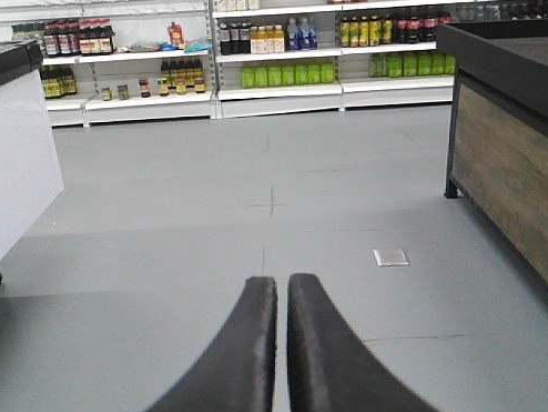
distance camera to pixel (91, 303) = 6 feet
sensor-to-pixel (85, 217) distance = 8 feet
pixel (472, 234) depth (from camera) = 7 feet
